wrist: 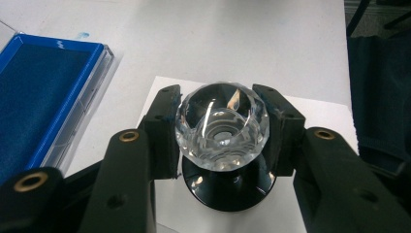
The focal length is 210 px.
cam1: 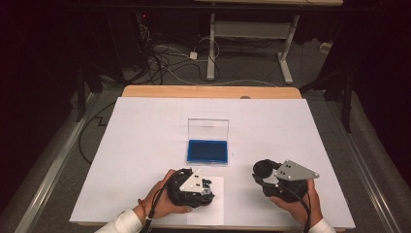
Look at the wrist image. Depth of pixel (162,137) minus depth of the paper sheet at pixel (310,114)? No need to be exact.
My estimate is -6 centimetres.

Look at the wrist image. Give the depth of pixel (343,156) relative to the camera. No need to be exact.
Looks like 7 centimetres.

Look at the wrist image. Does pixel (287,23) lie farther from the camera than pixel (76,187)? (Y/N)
Y.

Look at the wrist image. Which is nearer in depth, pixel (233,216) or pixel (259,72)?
Going with pixel (233,216).

